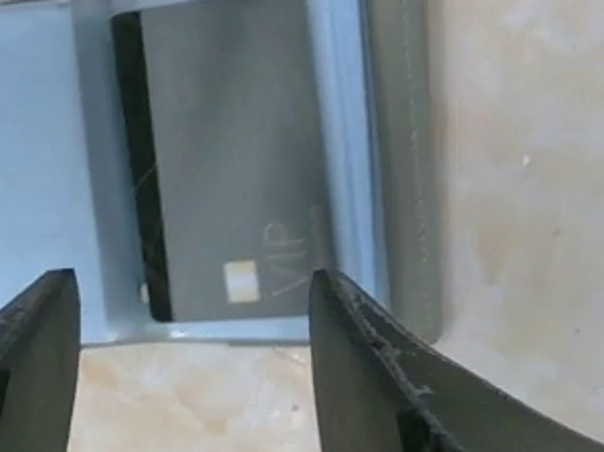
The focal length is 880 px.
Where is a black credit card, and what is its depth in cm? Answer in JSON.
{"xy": [213, 53], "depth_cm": 22.5}
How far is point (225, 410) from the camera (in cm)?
25.2
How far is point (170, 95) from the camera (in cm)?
23.0
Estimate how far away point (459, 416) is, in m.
0.09
